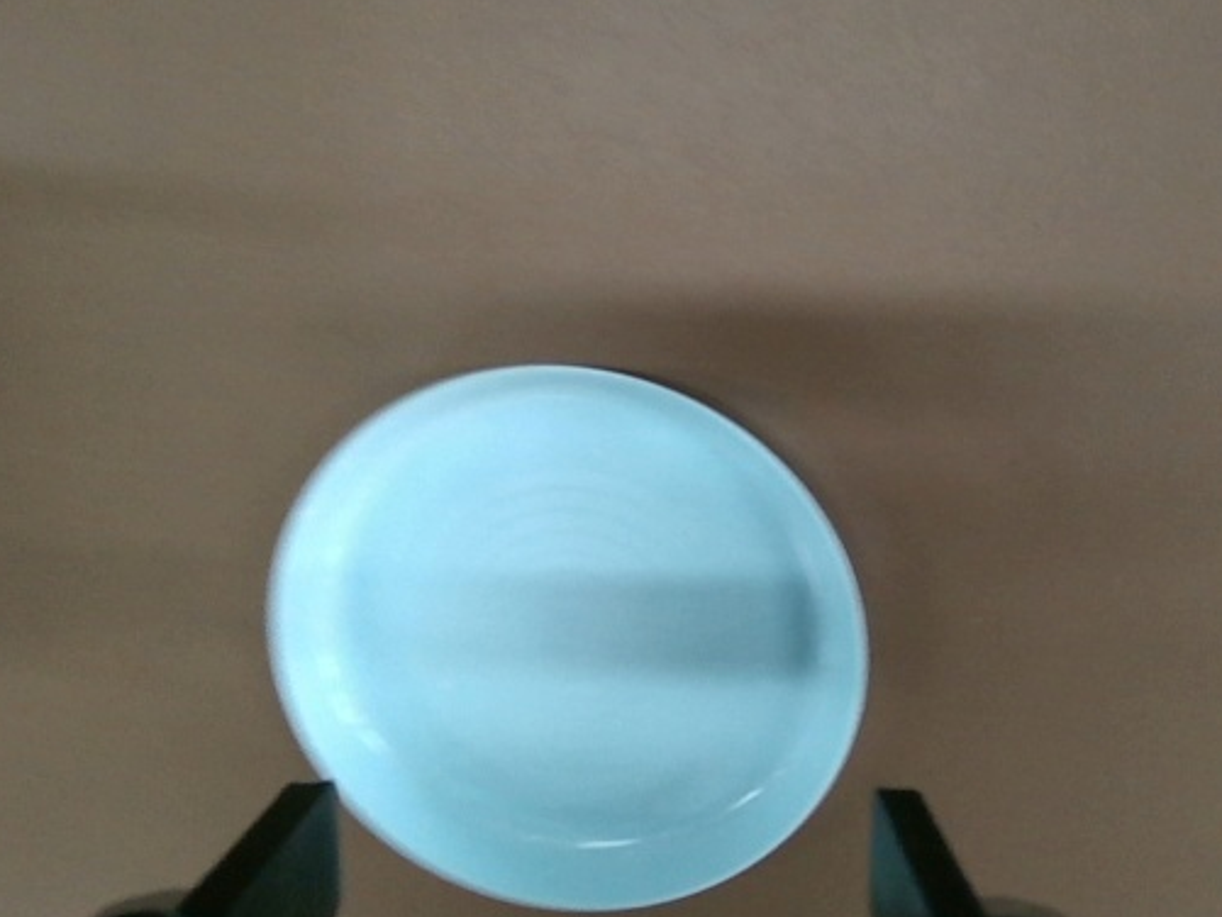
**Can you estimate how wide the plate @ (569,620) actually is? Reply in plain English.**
Probably around 190 mm.

